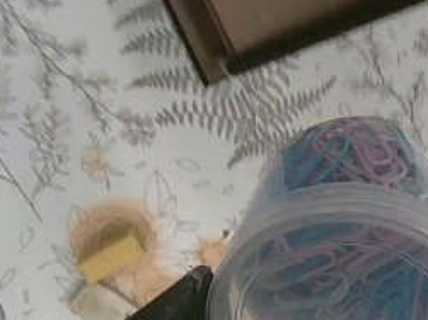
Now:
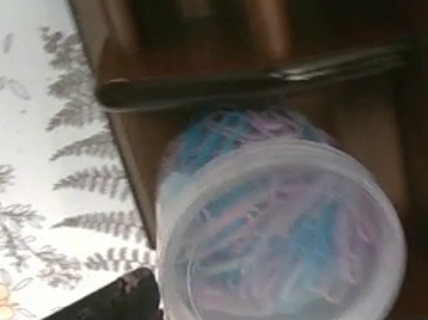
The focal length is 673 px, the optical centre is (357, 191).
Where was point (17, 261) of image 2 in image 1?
[102, 124]
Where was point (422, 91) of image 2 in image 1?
out of view
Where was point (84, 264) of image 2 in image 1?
[155, 120]
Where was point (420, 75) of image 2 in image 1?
out of view
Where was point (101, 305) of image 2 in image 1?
on the gripper
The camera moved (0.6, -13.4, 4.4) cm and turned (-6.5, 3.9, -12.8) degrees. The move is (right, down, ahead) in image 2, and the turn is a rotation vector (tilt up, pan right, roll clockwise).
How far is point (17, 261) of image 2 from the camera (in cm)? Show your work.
In image 1: (102, 124)
Lens distortion: small
With the camera's turn undone = (102, 124) rotated by (6.5, -3.9, 12.8) degrees = (73, -20)
Parallax in y = -20 - 261 = -281 px
Pixels from centre = -20 - 191 = -211 px
Depth = (focal length * move down - pixels from centre * move ahead) / parallax = (673 * (-13.4) - (-211) * 4.4) / (-281) = (-9018.2 - (-928.4)) / (-281) = -8089.8 / (-281) = 28.8 cm
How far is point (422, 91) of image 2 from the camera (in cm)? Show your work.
In image 1: out of view, so can't triangulate
Depth by eye ~ 18.1 cm
